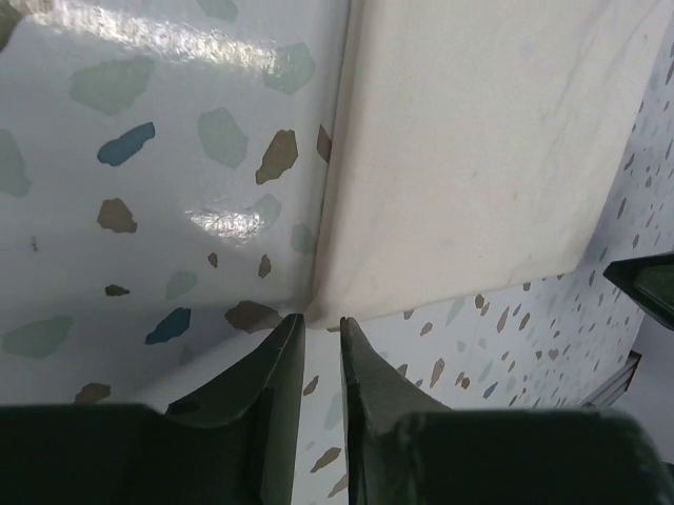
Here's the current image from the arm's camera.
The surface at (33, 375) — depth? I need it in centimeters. 11 centimeters
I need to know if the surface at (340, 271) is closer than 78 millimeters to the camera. nope
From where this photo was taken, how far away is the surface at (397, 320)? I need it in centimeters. 21 centimeters
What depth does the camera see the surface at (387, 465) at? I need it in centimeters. 4 centimeters
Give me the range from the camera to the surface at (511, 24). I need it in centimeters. 18 centimeters
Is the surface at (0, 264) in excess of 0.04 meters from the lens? yep
